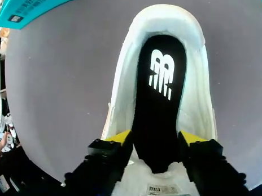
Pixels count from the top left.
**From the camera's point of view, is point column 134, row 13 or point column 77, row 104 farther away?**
point column 77, row 104

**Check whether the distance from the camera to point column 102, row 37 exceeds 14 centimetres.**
yes

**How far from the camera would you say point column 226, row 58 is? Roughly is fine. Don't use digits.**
fourteen centimetres

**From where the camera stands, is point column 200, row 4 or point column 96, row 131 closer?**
point column 200, row 4

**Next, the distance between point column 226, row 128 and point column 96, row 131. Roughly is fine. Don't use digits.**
twenty-six centimetres

